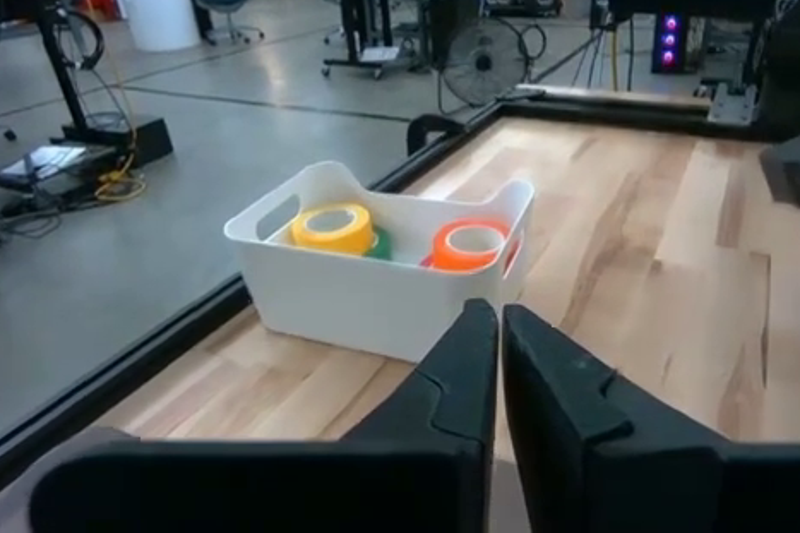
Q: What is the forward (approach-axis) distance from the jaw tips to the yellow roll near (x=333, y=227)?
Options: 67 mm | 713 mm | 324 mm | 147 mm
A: 324 mm
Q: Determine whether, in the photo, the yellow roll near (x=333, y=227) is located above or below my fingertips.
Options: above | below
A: above
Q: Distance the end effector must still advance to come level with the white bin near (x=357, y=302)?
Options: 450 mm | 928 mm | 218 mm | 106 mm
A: 218 mm
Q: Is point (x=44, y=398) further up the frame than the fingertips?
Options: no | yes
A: no
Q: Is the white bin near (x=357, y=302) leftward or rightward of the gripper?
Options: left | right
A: left
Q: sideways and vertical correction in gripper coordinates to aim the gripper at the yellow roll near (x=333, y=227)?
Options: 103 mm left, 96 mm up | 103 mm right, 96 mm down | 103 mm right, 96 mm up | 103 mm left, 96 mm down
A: 103 mm left, 96 mm down
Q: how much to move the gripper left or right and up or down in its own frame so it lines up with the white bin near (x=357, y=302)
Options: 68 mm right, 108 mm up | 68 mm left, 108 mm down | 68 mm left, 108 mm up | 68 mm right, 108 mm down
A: 68 mm left, 108 mm down
